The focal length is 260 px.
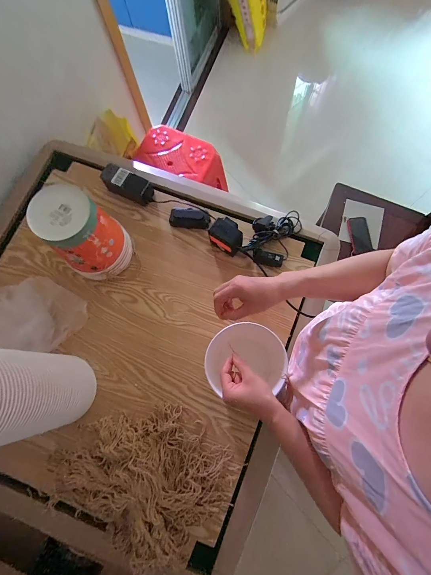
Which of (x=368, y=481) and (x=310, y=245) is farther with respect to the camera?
(x=310, y=245)

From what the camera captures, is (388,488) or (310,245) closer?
(388,488)

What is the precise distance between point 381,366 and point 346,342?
0.205 feet

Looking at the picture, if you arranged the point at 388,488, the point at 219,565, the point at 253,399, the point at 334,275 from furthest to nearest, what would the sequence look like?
the point at 219,565 → the point at 334,275 → the point at 253,399 → the point at 388,488

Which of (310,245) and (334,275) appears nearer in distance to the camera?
(334,275)

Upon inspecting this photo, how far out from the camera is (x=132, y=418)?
578 mm

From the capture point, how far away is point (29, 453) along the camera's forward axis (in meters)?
0.574

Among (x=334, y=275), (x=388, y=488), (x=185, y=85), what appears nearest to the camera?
(x=388, y=488)

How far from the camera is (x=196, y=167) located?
101.0cm

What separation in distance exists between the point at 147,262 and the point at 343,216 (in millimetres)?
821

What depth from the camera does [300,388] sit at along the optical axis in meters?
0.391

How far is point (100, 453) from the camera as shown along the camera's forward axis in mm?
536

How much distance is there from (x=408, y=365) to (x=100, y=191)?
816 millimetres

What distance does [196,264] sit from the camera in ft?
2.316

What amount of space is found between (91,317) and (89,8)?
1.068 meters

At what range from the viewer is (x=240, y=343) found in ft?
2.004

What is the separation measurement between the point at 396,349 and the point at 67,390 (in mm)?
608

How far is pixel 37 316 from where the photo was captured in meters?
0.630

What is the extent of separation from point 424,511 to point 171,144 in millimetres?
1128

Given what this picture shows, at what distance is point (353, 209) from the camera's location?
1.069 metres

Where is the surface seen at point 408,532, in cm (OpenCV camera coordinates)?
(15.9, 20.2, 17.9)

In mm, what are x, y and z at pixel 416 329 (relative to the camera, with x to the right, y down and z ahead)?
(206, 44, 248)

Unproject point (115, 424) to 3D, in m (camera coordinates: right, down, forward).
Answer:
(-0.227, 0.317, 0.569)
